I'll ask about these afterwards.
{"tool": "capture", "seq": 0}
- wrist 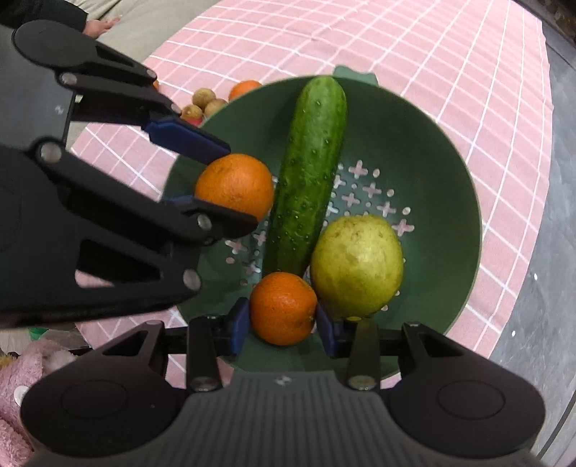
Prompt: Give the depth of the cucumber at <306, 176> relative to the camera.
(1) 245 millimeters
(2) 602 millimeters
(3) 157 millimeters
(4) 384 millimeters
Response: 3

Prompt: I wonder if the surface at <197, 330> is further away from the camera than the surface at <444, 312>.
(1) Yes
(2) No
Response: 2

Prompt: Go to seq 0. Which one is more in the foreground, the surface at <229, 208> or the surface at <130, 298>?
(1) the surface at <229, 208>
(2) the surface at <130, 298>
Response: 2

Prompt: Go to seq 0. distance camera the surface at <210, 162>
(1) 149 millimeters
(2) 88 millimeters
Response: 1

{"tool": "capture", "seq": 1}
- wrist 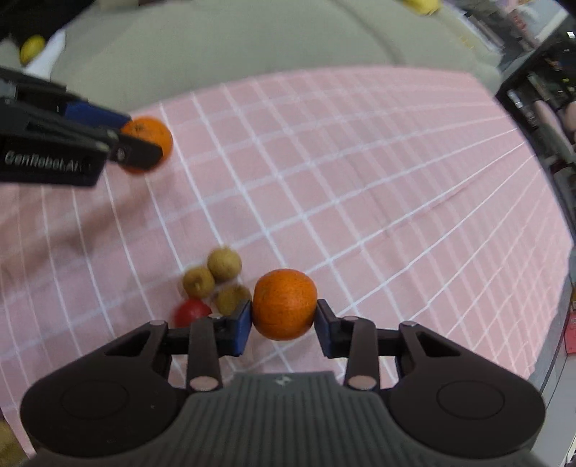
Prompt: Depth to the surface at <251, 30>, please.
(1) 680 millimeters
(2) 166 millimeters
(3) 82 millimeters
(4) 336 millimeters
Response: 4

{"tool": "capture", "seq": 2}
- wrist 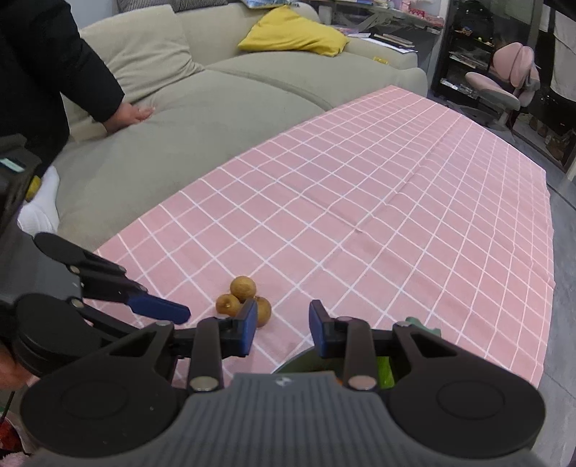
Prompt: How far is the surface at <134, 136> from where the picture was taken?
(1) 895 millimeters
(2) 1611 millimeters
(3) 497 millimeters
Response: 3

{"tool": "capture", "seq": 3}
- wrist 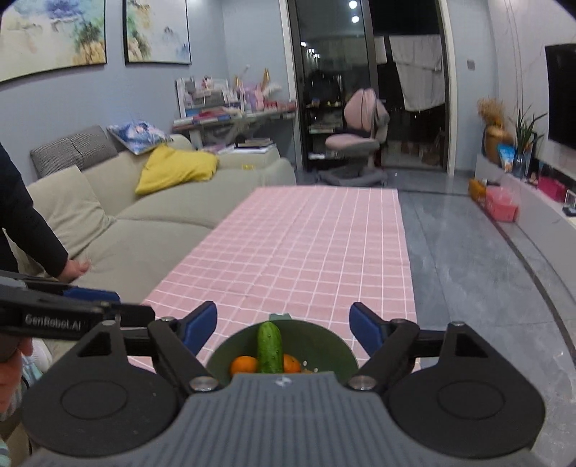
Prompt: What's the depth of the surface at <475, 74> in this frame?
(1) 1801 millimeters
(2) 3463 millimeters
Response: 1

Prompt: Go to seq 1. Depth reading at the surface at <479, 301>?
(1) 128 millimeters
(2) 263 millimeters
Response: 2

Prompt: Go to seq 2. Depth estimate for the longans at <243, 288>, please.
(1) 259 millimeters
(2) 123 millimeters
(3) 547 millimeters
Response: 1

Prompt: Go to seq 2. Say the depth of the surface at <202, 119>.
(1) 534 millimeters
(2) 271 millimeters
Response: 1

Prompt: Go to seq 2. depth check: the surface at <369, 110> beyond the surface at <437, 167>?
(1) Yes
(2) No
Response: 1

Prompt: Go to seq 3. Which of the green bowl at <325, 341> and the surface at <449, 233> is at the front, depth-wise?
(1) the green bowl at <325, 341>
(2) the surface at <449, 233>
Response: 1

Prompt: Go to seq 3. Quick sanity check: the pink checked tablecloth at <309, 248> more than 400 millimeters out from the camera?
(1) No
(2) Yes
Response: 2

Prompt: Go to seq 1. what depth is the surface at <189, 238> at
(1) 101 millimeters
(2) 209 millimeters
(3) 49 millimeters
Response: 2

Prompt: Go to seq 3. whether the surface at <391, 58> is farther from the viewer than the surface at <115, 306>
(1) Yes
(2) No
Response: 1

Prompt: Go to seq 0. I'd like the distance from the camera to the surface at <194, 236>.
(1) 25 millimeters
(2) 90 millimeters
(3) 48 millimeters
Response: 2

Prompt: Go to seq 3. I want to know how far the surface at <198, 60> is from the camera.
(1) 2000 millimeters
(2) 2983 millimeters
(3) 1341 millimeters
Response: 1

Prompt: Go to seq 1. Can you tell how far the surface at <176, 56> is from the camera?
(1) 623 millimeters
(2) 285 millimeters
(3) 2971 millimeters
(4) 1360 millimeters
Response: 2

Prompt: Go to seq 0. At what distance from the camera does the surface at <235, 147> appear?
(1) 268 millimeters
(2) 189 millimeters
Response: 2

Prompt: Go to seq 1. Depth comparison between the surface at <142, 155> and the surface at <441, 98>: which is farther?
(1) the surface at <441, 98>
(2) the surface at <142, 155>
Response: 1

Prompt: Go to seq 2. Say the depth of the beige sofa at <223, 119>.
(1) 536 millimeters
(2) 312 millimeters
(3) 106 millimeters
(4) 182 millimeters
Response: 1

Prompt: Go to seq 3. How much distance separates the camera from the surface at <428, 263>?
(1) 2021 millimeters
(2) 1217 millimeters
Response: 2

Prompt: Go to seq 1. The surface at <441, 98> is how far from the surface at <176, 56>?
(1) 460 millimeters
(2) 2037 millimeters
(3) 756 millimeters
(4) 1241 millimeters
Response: 1

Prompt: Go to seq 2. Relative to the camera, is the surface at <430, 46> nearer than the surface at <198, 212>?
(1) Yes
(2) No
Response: 2

